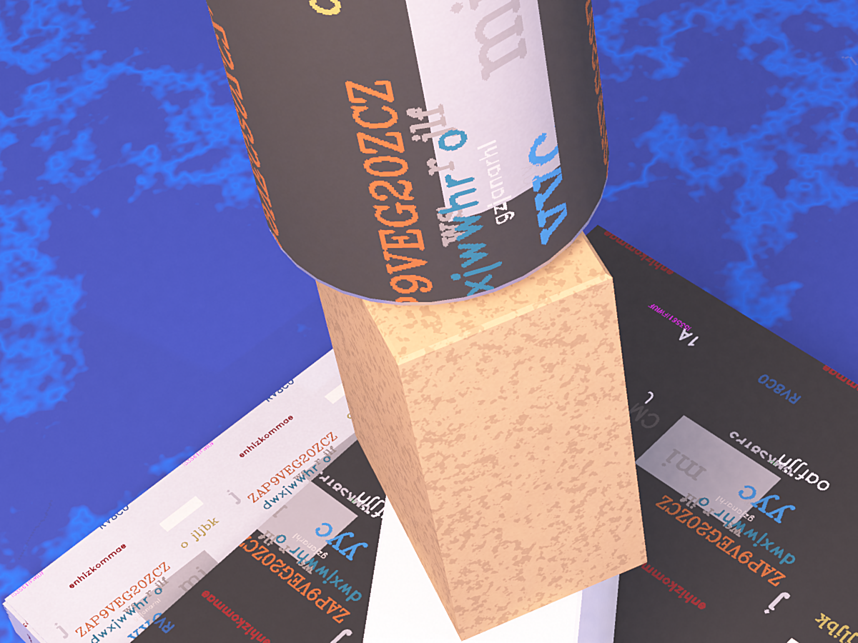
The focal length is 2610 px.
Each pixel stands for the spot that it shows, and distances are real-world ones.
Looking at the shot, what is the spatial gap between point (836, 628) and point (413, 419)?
0.532ft

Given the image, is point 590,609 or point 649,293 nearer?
point 590,609

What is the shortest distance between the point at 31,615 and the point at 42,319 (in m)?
0.111

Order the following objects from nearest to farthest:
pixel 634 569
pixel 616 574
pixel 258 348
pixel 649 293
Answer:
pixel 616 574 < pixel 634 569 < pixel 649 293 < pixel 258 348

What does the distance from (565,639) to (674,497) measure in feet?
0.330

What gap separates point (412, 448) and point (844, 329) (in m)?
0.231

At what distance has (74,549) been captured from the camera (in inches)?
26.13

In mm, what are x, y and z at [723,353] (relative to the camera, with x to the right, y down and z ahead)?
(74, 8, 656)

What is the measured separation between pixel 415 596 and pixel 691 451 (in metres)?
0.114

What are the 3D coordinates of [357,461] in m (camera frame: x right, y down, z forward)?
(-0.018, 0.035, 0.650)

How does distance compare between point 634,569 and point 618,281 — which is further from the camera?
point 618,281

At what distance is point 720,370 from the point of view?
65.3 centimetres

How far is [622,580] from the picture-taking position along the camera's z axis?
2.024ft

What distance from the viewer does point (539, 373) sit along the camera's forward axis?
19.16 inches

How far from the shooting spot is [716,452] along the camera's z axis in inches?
25.08

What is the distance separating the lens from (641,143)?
2.449 ft

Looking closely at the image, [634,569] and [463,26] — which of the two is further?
[634,569]

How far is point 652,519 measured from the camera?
0.627 meters

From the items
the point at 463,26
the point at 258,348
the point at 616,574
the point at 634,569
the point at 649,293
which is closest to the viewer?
the point at 463,26

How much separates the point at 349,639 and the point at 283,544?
0.033 meters

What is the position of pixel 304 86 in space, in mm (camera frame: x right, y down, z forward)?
(-21, -39, 432)

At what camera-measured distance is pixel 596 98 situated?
46.7 centimetres

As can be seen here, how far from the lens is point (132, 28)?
2.644 ft
